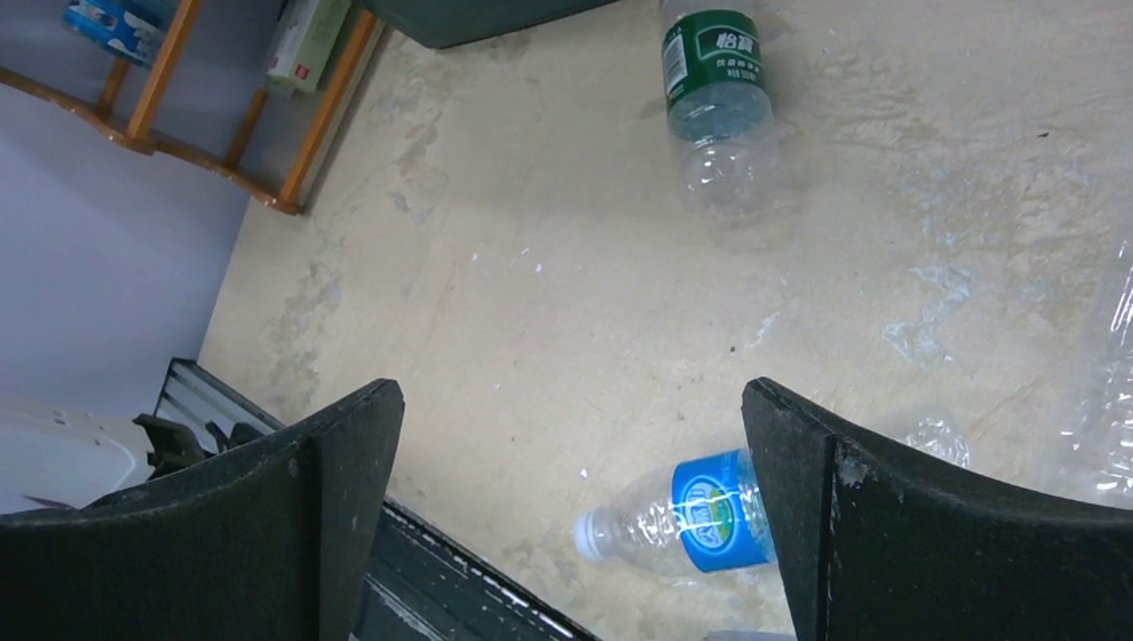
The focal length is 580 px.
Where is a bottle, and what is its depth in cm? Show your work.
Pixel: (722, 120)
Edges: (668, 112), (767, 96)
Size in the image = sqrt((767 - 668)^2 + (112 - 96)^2) = 100 px
Actual size: about 6.0 cm
Depth = focal length * actual size / size in the image = 580 * 6.0 / 100 = 34.8 cm
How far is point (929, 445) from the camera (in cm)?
30.7
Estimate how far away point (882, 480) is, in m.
0.082
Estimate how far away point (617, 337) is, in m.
0.418
